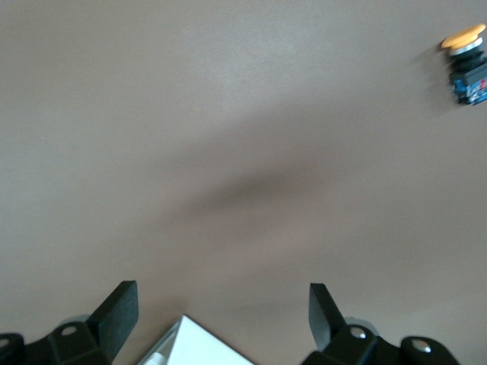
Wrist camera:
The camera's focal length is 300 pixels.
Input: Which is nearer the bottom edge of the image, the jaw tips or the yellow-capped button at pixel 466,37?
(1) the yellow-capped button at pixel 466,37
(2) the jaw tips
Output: (2) the jaw tips
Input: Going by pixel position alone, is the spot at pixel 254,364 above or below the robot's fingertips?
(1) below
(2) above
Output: (1) below
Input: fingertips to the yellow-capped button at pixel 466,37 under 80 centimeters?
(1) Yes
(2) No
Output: (1) Yes
